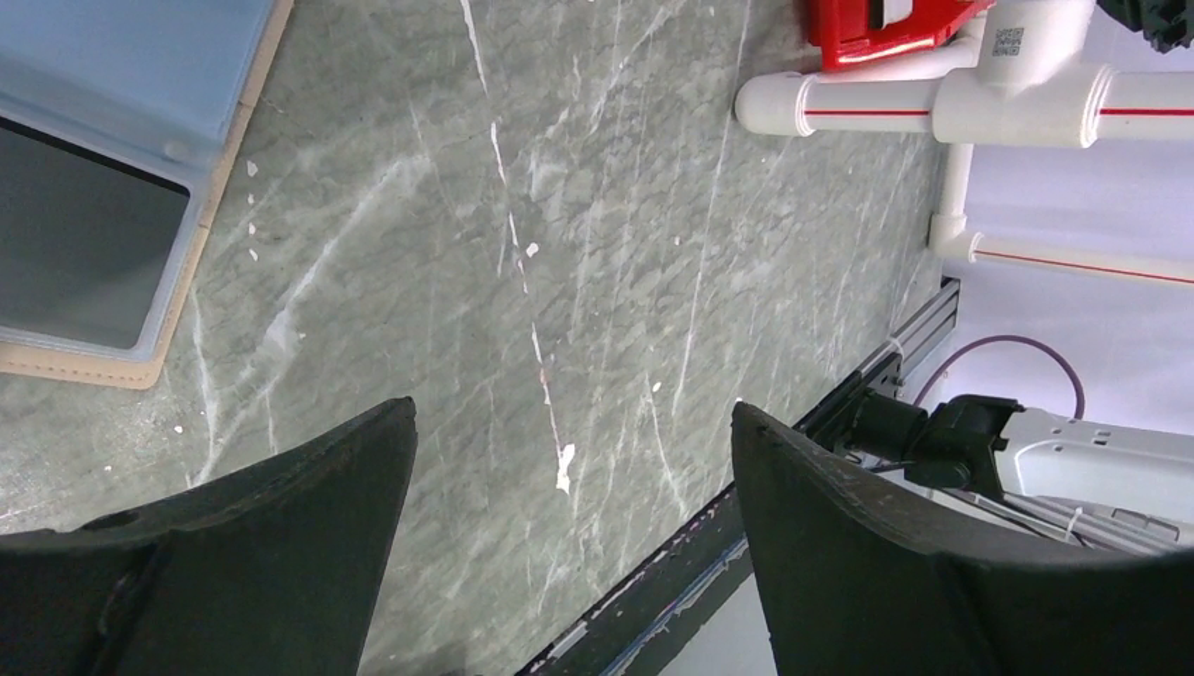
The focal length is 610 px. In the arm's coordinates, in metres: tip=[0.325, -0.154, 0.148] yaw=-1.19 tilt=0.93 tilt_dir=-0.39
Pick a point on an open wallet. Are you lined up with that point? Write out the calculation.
Open wallet: pixel (99, 141)
Going straight down, the gripper lands at: (348, 314)
Gap right in the picture ≈ -0.071 m
Gap up in the picture ≈ 0.064 m
Picture right, in the arm's axes = (cos(yaw), sin(yaw)) = (cos(-1.19), sin(-1.19)) = (0.372, -0.928)
Picture up, in the arm's axes = (-sin(yaw), cos(yaw)) = (0.928, 0.372)
Move = gap right × picture right + gap up × picture up = -0.071 × (0.372, -0.928) + 0.064 × (0.928, 0.372) = (0.033, 0.090) m
Goal = tip + move = (0.325, -0.154) + (0.033, 0.090) = (0.358, -0.064) m
Distance to move = √(0.033² + 0.090²) = 0.096 m
Lined up (within 0.02 m)? 0.096 ≥ 0.02, so no
